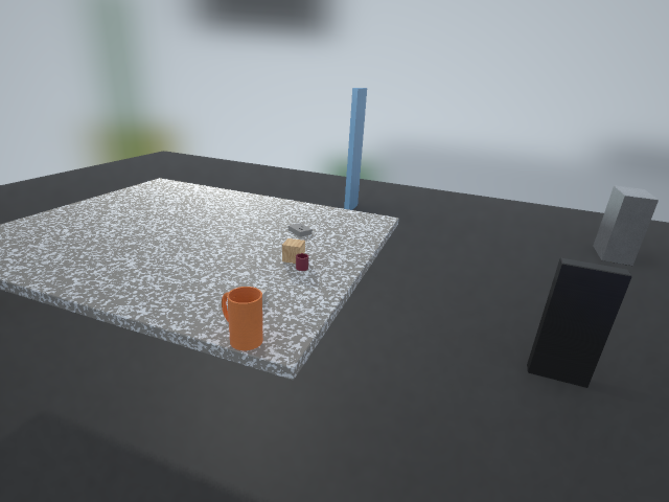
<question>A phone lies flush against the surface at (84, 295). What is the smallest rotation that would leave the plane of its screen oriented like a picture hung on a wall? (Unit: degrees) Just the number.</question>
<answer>90</answer>
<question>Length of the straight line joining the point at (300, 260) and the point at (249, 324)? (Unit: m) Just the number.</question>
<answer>0.353</answer>
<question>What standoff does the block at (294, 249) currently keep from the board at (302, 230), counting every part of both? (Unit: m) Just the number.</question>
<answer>0.142</answer>
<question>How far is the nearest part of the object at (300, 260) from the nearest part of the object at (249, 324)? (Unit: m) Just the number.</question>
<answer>0.293</answer>
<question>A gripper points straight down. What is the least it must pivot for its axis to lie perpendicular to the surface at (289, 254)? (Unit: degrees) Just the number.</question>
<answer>90</answer>
